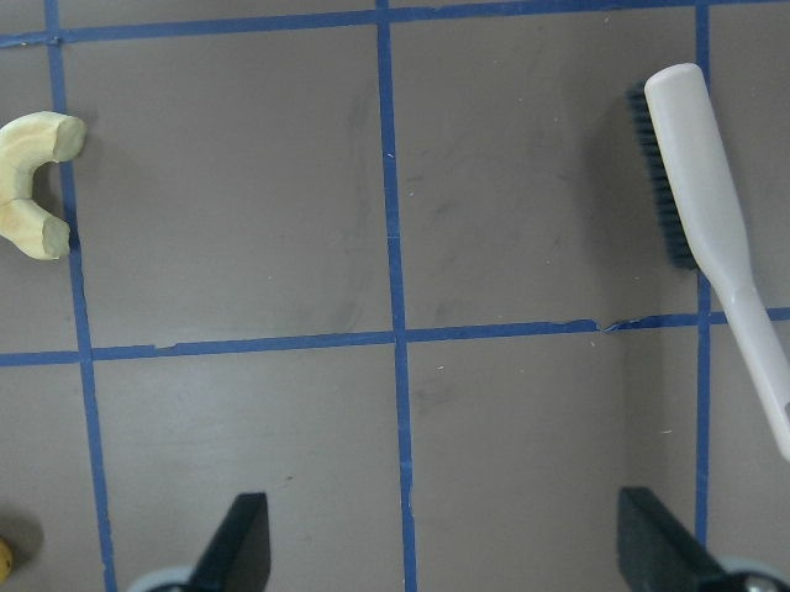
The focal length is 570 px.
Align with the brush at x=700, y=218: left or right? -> The answer is right.
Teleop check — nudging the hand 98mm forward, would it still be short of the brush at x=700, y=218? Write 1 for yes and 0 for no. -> 1
